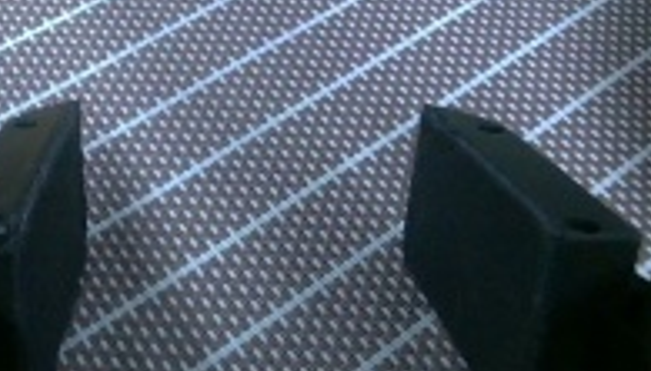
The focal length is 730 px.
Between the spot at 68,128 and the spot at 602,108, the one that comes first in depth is the spot at 68,128.
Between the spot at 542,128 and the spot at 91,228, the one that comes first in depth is the spot at 91,228.
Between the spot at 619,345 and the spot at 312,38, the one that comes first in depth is the spot at 619,345.
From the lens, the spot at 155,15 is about 12.6 centimetres away.
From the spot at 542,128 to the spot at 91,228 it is 7.6 centimetres.
